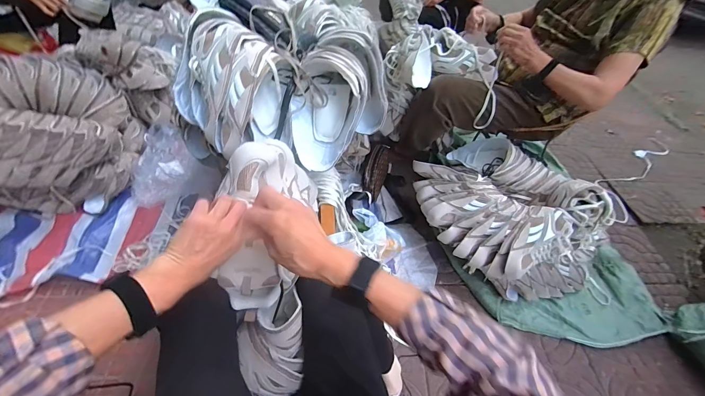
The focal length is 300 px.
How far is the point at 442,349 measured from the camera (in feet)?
0.896

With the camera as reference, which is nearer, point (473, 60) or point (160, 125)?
point (473, 60)

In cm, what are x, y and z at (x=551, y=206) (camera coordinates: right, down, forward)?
(55.1, 2.4, 83.7)

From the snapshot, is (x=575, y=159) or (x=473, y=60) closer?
(x=473, y=60)

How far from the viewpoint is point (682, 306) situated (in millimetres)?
947

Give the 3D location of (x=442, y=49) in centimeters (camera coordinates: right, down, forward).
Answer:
(28.5, -46.8, 95.0)

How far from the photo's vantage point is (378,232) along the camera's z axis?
1.014 m

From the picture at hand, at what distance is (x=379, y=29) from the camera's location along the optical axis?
5.140 feet

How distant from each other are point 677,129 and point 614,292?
126.8 centimetres

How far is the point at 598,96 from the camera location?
0.804 m

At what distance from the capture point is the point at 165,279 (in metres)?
0.323

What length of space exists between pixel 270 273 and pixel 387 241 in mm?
625

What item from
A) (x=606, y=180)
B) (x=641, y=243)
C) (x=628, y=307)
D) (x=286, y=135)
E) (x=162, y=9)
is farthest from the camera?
(x=162, y=9)

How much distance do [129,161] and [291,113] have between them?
74.4 centimetres

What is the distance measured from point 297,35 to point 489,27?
0.717m

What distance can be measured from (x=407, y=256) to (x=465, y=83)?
23.39 inches

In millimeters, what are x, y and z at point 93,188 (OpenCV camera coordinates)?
(-861, -33, 1003)

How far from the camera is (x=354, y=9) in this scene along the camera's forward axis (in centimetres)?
146.6

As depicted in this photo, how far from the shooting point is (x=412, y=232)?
1.104 m

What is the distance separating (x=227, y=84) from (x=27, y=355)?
0.502 meters

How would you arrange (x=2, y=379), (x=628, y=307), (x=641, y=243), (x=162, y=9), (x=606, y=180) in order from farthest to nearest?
(x=162, y=9)
(x=606, y=180)
(x=641, y=243)
(x=628, y=307)
(x=2, y=379)

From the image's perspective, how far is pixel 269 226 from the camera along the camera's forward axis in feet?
1.092
